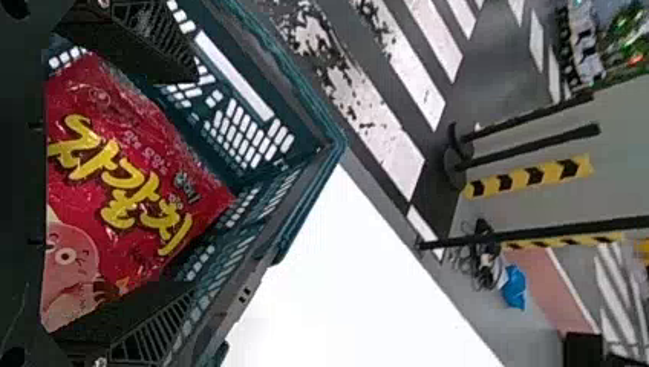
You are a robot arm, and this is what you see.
Straight-line distance, the surface at (394,300) to the surface at (527,343): 2.89 m.
In the depth comparison of the surface at (527,343) and the surface at (447,289), the closer one is the surface at (447,289).
The surface at (421,86) is at a depth of 2.43 m.
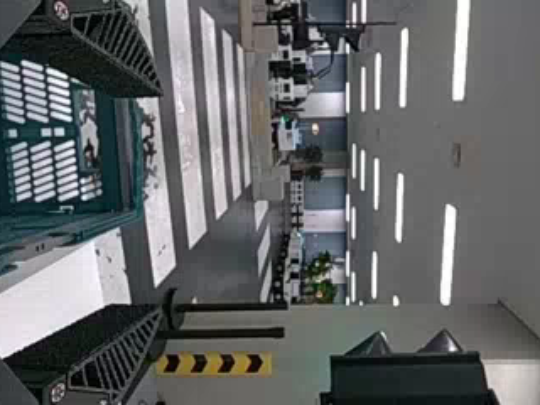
Straight-line distance, the surface at (387,83) to the surface at (373,140): 1.65 m.
In the depth comparison of the surface at (372,90) and the surface at (260,103), the closer one is the surface at (260,103).
The surface at (449,313) is at a depth of 2.87 m.
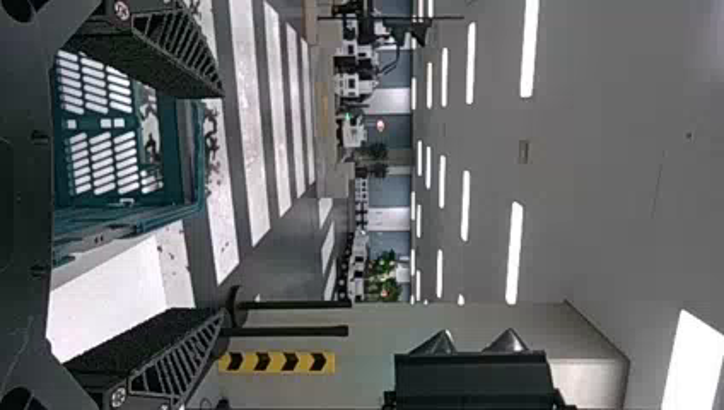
Straight-line distance, the surface at (229,140) to the surface at (357,125): 6.53 m.
In the depth comparison of the surface at (183,209) and the surface at (357,125), the closer one is the surface at (183,209).
The surface at (706,134) is at a depth of 1.78 m.
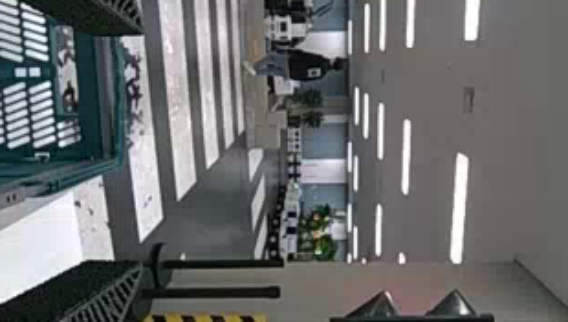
Straight-line distance, the surface at (453,165) to the surface at (284,247): 5.60 m.
In the depth comparison of the surface at (567,53) and the surface at (284,247), the closer one is the surface at (567,53).
The surface at (354,277) is at a depth of 2.96 m.
